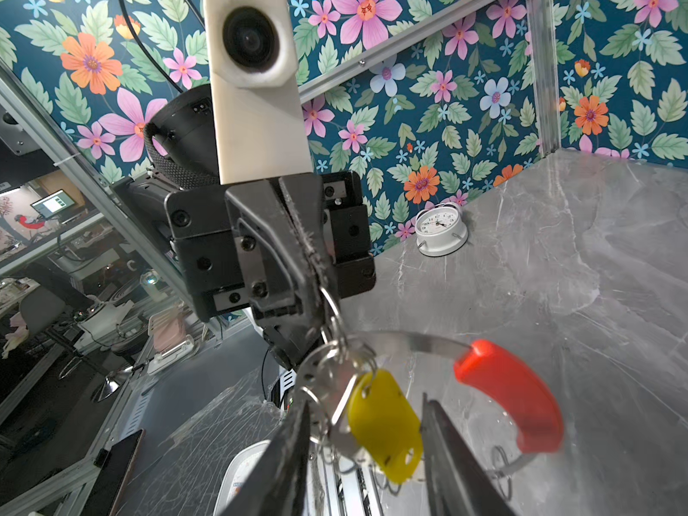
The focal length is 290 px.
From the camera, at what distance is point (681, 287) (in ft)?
1.15

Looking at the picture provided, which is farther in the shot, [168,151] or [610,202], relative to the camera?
[610,202]

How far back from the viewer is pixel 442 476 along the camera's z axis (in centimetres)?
6.6

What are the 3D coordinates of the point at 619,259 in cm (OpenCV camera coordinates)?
(42.9, 0.2, 42.0)

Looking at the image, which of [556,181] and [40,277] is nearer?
[556,181]

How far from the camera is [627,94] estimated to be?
546mm

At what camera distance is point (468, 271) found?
0.55 m

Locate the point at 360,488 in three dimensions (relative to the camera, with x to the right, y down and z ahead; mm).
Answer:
(21, 267, 366)

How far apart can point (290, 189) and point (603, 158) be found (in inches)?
31.62

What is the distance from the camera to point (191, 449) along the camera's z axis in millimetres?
534

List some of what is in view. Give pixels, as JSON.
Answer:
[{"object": "yellow-headed key", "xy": [382, 425]}]

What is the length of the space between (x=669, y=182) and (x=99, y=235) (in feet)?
3.98

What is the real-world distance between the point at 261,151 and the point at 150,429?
0.70m

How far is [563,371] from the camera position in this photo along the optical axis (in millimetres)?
349

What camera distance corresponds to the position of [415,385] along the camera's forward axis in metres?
0.43

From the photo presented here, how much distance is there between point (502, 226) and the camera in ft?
1.97

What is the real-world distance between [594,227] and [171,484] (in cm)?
82.6
